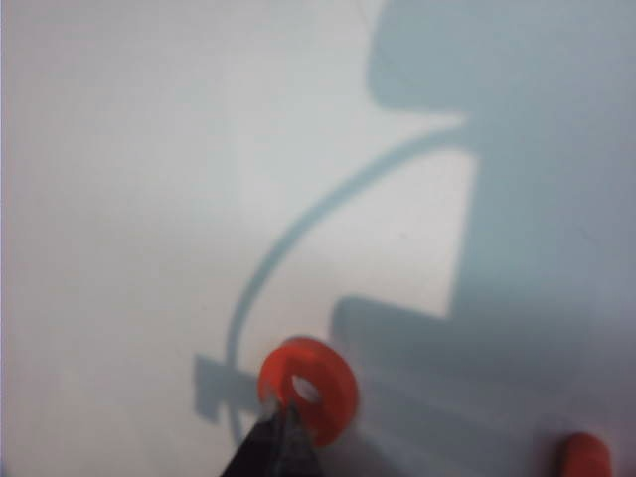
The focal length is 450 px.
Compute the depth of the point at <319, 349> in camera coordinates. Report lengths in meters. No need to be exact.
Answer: 0.11 meters
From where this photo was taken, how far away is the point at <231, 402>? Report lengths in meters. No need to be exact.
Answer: 0.12 meters
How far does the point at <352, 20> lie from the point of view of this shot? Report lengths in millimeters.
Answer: 94 millimeters
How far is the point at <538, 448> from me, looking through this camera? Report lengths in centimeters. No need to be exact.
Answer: 9 centimeters
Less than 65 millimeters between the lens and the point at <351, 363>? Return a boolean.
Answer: false
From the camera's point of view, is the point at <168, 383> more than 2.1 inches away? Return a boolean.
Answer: true
